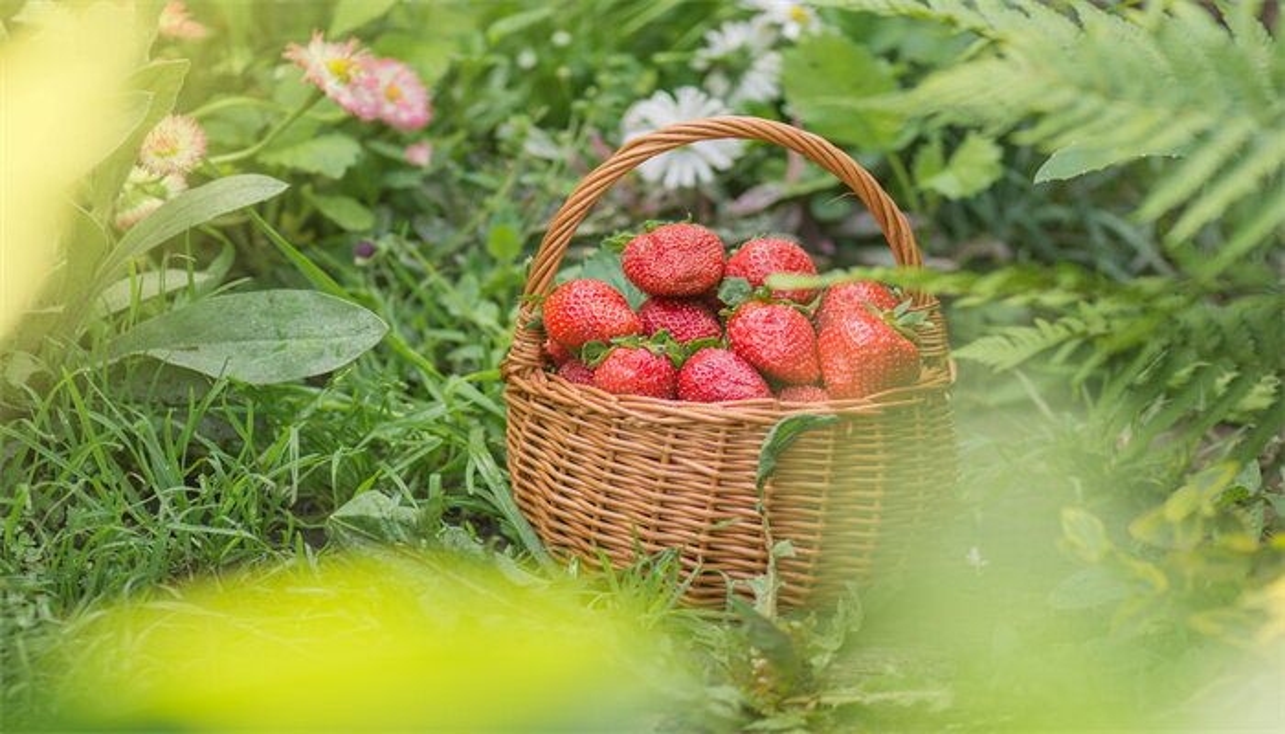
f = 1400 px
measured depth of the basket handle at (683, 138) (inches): 21
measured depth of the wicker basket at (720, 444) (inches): 20
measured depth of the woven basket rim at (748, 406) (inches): 20
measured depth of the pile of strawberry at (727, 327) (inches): 22
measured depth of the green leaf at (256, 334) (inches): 24
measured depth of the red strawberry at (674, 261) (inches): 22
